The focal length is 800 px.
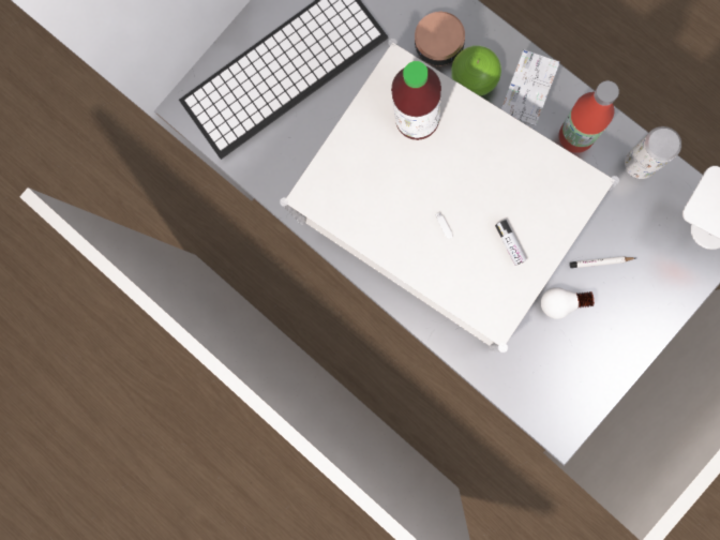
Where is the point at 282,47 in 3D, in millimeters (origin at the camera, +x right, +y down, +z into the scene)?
(-135, -385, 1383)

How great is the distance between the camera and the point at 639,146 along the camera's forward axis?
1.239m

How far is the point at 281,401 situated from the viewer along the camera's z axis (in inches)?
52.26

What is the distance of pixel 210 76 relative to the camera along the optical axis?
139.4cm

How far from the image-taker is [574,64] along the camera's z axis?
219.0 cm

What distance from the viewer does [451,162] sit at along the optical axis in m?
1.170

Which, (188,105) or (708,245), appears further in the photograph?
(188,105)

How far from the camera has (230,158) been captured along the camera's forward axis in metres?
1.389

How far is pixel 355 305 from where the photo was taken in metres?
2.176

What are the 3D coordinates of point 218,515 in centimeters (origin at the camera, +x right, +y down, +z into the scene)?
(-38.3, 66.3, 215.2)

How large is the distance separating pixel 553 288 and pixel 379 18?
0.553 m

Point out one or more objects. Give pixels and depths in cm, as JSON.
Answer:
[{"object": "can", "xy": [653, 152], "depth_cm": 119.6}, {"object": "battery", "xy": [510, 242], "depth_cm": 113.3}, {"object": "bulb", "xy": [565, 302], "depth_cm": 127.0}, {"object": "bottle", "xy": [417, 101], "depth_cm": 102.3}]

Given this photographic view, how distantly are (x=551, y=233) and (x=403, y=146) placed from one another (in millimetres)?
249

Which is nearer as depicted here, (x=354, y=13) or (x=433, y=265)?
(x=433, y=265)

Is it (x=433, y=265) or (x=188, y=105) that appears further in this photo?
(x=188, y=105)

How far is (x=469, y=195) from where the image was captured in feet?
3.816

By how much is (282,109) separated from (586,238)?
0.558 m

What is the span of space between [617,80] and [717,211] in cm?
110.4
